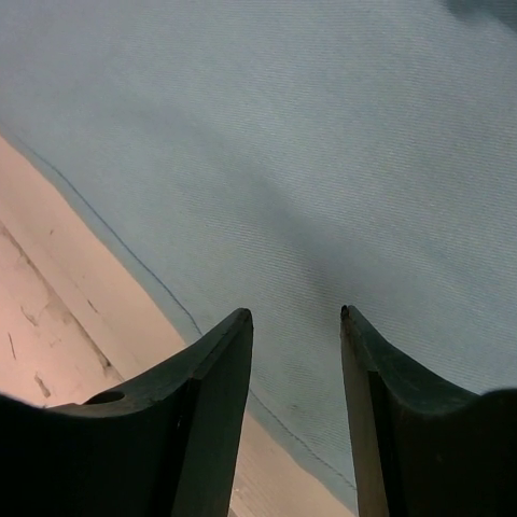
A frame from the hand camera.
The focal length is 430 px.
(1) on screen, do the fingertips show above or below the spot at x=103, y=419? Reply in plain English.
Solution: In the image, the fingertips are above the spot at x=103, y=419.
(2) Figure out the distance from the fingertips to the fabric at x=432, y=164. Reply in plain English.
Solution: 0.098m.
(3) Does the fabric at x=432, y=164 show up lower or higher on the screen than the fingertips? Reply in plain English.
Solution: The fabric at x=432, y=164 is higher in the camera image.
